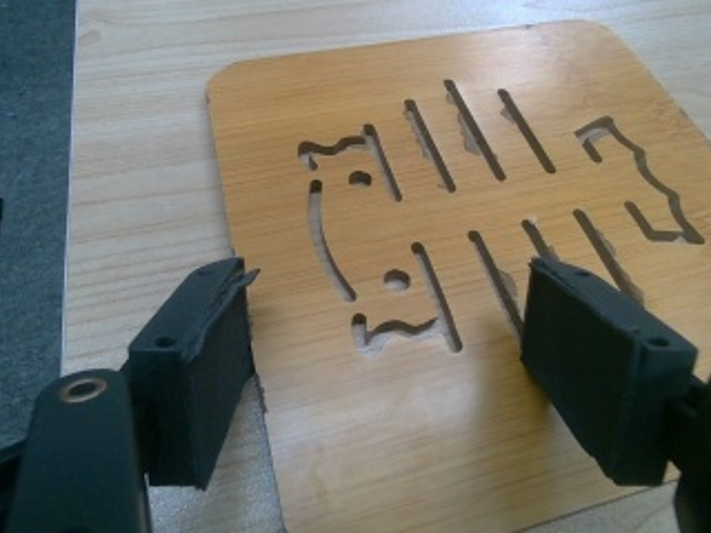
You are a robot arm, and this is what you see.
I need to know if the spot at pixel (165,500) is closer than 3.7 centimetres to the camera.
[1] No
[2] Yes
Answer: [1]
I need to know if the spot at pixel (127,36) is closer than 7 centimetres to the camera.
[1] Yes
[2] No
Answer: [2]
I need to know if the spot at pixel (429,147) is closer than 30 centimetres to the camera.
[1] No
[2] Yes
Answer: [2]
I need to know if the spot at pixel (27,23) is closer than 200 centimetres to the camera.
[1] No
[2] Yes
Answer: [2]
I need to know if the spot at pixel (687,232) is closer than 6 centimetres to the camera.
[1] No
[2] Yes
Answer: [1]
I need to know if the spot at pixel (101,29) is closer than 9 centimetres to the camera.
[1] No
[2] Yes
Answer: [1]
